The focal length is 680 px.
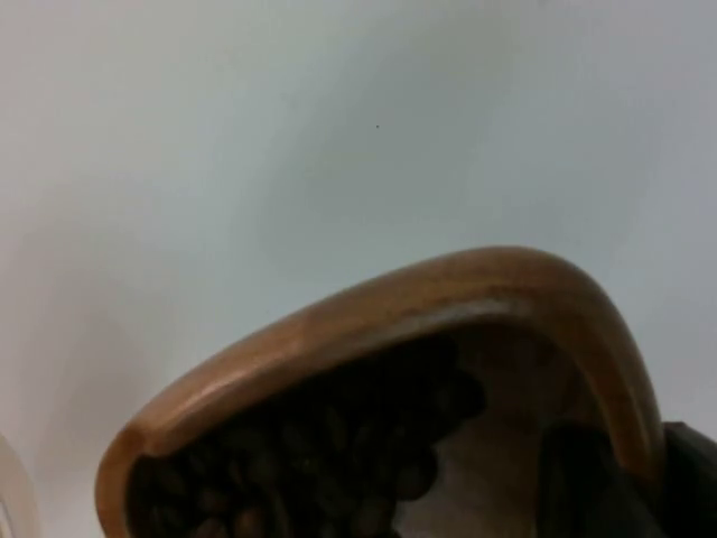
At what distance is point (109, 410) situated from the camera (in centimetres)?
36.0

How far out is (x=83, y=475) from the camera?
0.358 meters

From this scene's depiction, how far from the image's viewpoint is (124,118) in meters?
0.366

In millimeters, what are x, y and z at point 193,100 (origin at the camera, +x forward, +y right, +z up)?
(368, -88, 101)

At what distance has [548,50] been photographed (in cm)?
37.8

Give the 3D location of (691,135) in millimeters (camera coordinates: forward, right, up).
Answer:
(379, 184, 85)

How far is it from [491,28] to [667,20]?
0.323ft

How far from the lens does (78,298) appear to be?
361mm

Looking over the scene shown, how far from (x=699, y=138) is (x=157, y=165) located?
0.969ft

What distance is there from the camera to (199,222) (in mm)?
365

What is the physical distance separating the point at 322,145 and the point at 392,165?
4.0cm

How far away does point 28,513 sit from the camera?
35.6 cm

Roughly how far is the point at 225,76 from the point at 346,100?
0.066m

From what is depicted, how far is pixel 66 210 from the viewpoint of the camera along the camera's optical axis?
14.29 inches
